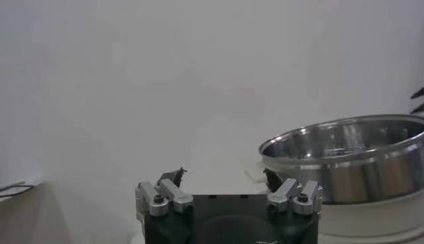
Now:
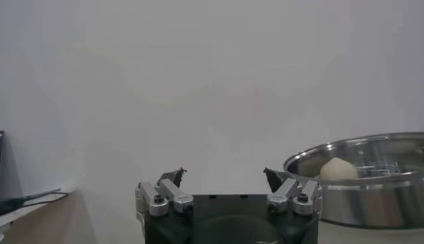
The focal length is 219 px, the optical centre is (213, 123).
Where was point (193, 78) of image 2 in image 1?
[168, 63]
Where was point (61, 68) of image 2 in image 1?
[20, 50]
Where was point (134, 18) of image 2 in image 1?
out of view
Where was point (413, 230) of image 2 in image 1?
[374, 203]
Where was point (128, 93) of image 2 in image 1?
[98, 78]
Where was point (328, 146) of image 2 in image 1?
[302, 131]
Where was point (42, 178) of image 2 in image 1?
[2, 171]
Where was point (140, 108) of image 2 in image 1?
[112, 94]
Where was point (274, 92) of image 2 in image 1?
[250, 78]
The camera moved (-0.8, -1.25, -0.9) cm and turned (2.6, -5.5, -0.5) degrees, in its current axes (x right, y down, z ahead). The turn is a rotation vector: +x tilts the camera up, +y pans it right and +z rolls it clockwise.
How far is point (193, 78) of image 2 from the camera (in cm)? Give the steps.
Match in image 1: (168, 63)
Lens distortion: small
Corrected for the turn = (168, 63) rotated by (-2.6, 5.5, 0.5) degrees = (190, 74)
Disparity in y = 74 - 78 = -4 px, too small to triangulate
Estimated depth ≈ 69.0 cm
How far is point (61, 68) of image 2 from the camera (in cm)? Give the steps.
Match in image 1: (20, 50)
Lens distortion: small
Corrected for the turn = (20, 50) rotated by (-2.6, 5.5, 0.5) degrees = (57, 64)
Disparity in x = 57 - 61 = -4 px, too small to triangulate
Estimated depth ≈ 71.3 cm
